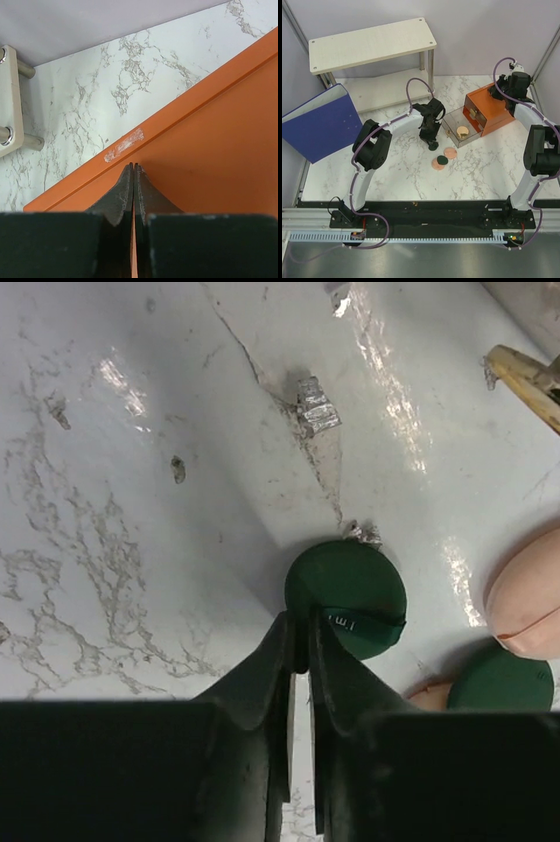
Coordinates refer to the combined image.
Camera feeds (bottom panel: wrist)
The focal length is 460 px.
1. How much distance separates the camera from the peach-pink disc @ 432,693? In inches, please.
About 7.1 inches.
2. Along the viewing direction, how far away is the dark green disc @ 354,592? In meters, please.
It's 0.138 meters away.
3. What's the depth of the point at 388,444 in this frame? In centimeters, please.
It's roughly 12.2 centimeters from the lens.
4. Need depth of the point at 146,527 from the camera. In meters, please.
0.128 meters or so.
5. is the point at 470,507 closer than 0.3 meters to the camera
Yes
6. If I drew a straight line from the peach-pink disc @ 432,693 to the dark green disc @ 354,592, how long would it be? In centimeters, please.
The distance is about 7.2 centimeters.
